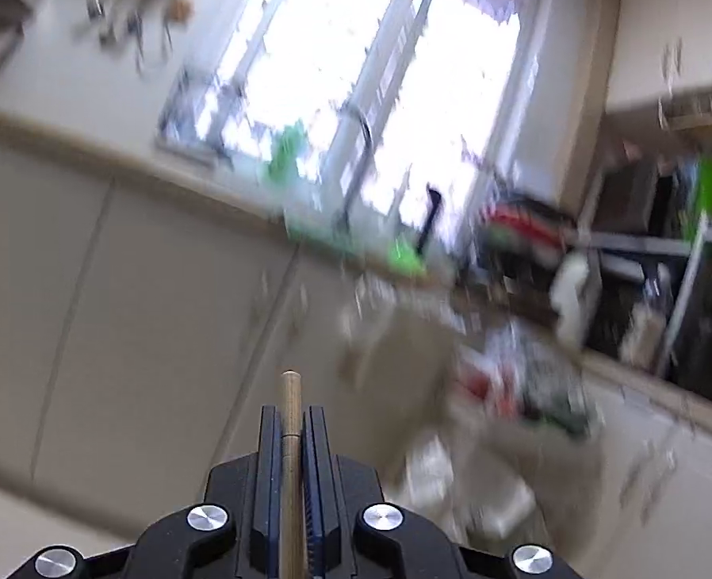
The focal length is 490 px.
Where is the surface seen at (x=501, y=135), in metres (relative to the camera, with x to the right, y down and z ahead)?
(0.564, -0.578, 1.738)

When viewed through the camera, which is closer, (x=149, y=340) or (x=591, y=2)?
(x=149, y=340)

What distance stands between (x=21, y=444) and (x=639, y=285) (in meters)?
1.60

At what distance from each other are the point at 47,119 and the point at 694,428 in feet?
6.00

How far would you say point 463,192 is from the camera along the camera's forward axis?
176.0 cm

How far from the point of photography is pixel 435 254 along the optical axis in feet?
5.58

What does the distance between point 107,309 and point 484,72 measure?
5.292ft

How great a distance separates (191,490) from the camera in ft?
3.06

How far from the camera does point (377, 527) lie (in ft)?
0.25

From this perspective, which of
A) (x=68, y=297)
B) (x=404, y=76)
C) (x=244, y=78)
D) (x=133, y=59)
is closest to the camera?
(x=68, y=297)

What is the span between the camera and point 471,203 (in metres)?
1.75

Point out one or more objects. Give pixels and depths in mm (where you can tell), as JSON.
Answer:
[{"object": "wooden chopstick", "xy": [291, 543]}, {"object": "cluttered counter", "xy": [643, 289], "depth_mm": 1163}]

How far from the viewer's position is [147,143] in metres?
1.32

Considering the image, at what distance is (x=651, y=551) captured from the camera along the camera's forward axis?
71.8 cm

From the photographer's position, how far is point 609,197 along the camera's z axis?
1542 mm

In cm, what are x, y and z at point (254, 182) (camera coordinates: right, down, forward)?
(-30.5, -33.1, 145.2)

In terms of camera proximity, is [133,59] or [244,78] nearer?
[133,59]

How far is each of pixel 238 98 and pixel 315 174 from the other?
35.6cm
